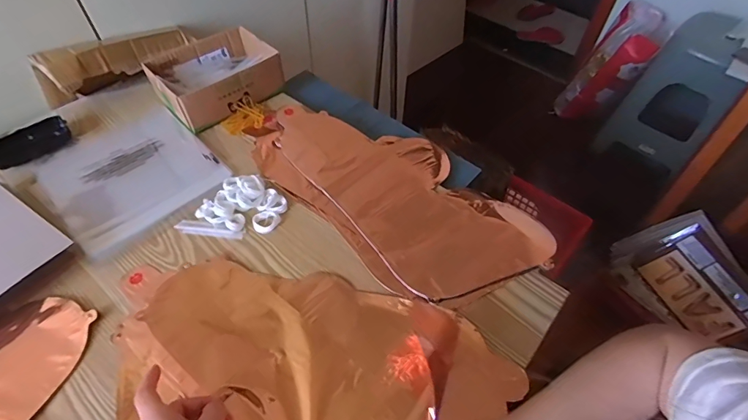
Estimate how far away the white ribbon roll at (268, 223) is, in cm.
54.6
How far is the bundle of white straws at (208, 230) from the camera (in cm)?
53.6
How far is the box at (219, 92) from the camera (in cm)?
68.5
